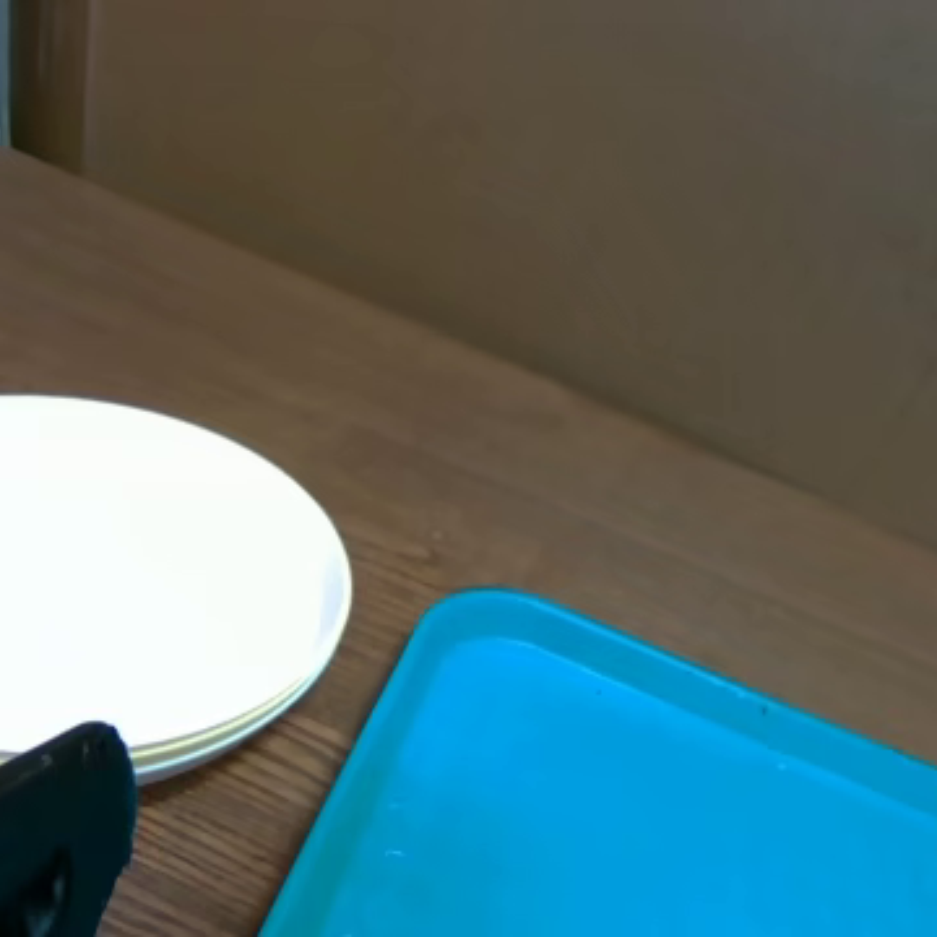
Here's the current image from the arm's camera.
Q1. Looking at the image, how far left or right of the fingertips is the white plate near x=14, y=568? Measure in inches. No need to be exact. Format: JSON Positive means right.
A1. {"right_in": -7}

Q2. What's the remaining forward stroke to the white plate near x=14, y=568? Measure in inches. No need to be exact. Format: JSON
A2. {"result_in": 7}

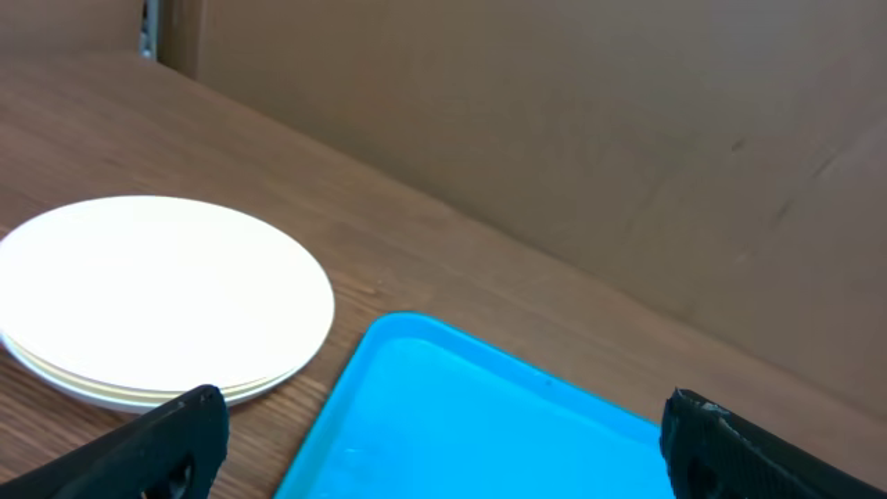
Q3. Looking at the image, how far left or right of the fingertips is the white plate near x=168, y=297? Measure in inches. No need to be exact. Format: JSON Positive means right.
A3. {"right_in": -7}

Q4. What's the remaining forward stroke to the white plate near x=168, y=297? Measure in inches. No need to be exact. Format: JSON
A4. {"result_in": 7}

